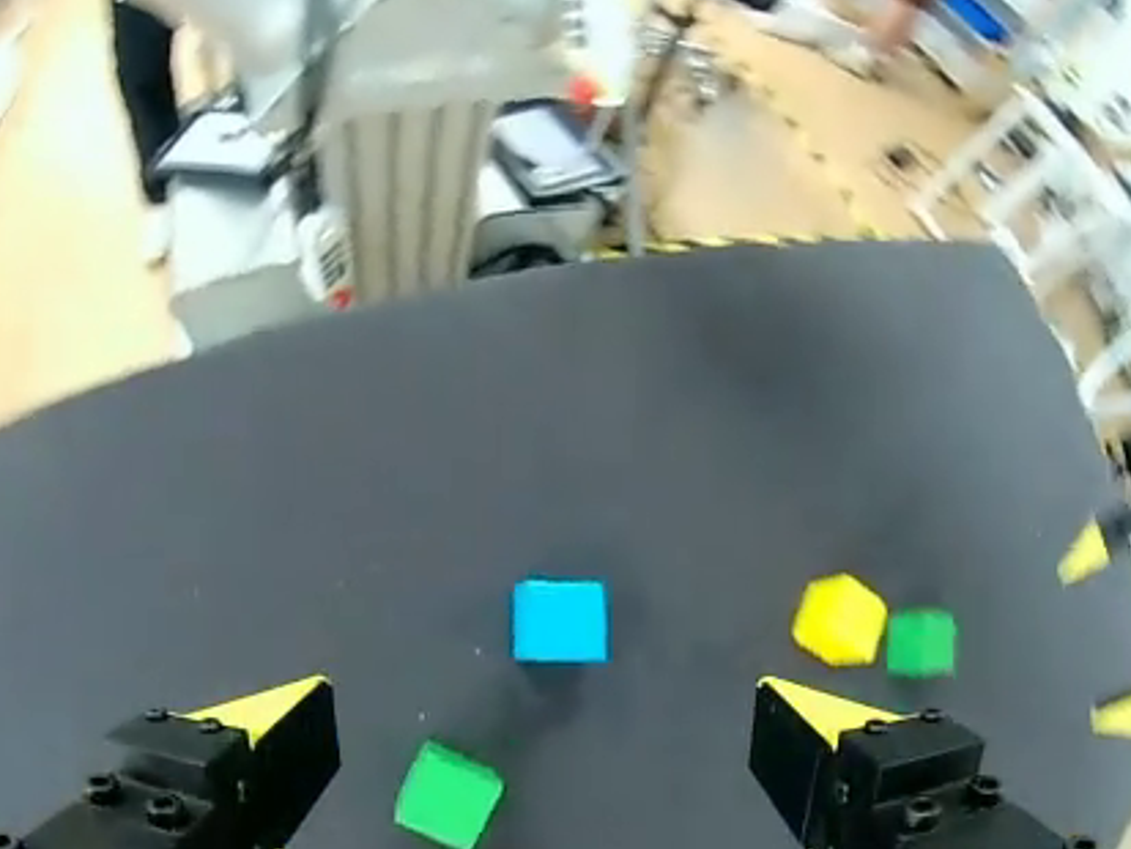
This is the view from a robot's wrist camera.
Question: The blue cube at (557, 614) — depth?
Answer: It's about 20.8 centimeters away.

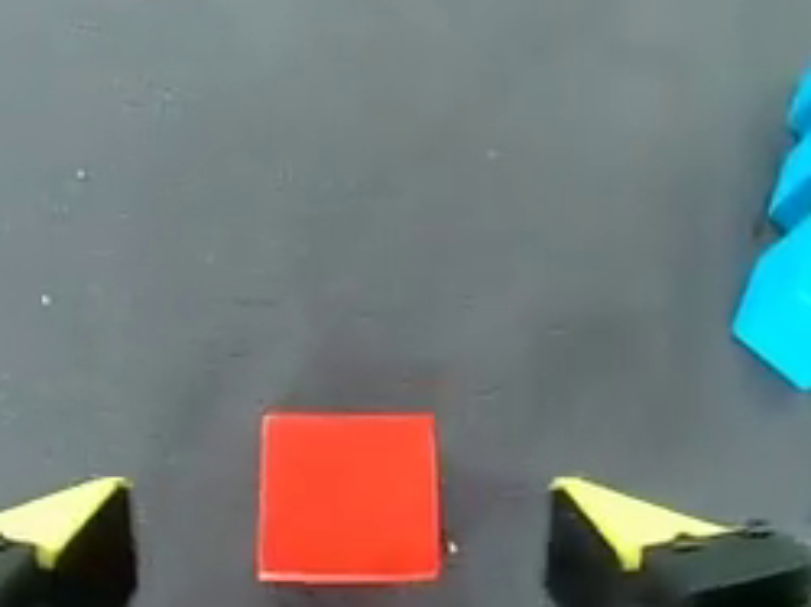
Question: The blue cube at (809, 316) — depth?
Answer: It's about 14.3 centimeters away.

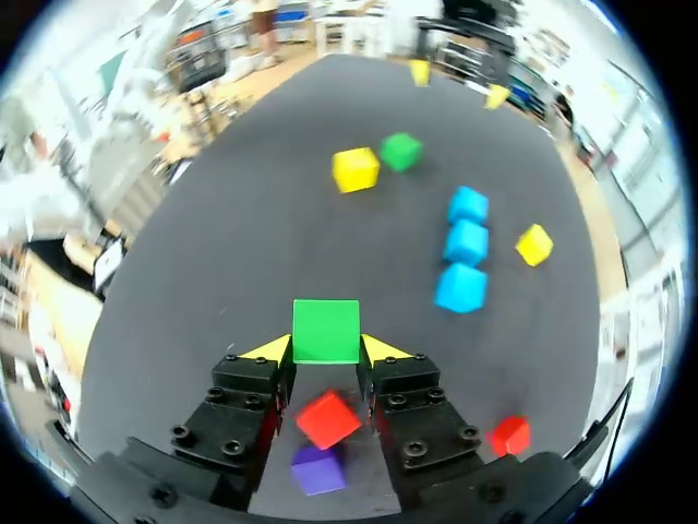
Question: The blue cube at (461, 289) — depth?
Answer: It's about 15.7 centimeters away.

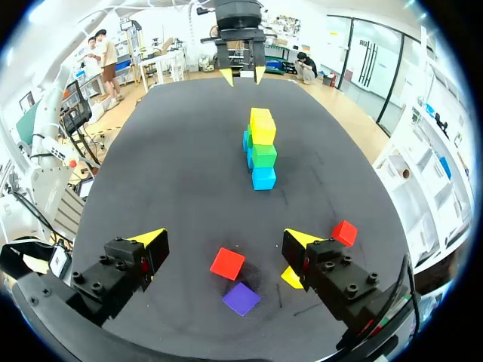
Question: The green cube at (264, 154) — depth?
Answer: It's about 22.3 centimeters away.

